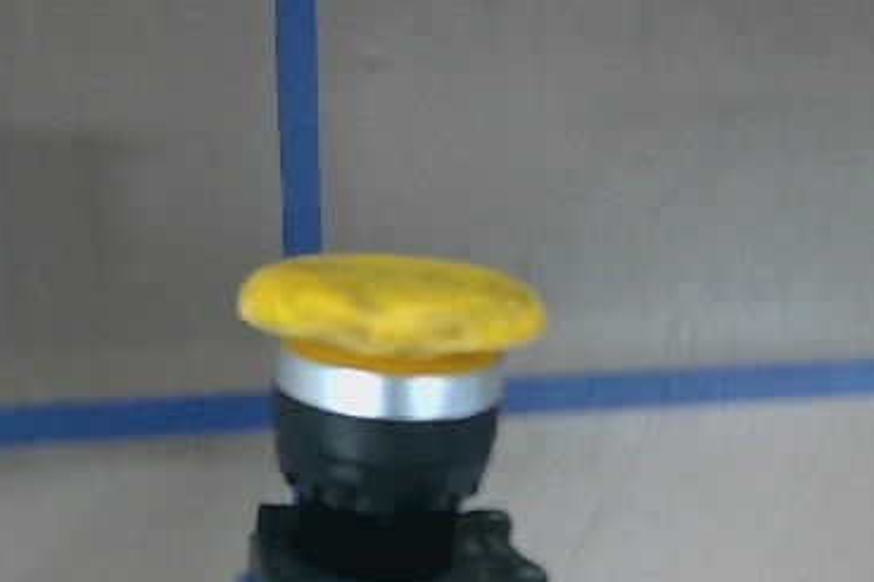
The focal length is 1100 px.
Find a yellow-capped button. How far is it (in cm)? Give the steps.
Pixel: (371, 312)
Endpoints: (238, 313), (542, 313)
Size in pixels = 542 - 238 = 304 px
True size ≈ 4.2 cm
Distance from the camera = focal length × true size / size in pixels = 1100 × 4.2 / 304 = 15.2 cm
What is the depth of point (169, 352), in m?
0.267
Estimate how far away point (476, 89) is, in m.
0.273
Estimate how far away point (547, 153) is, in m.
0.278
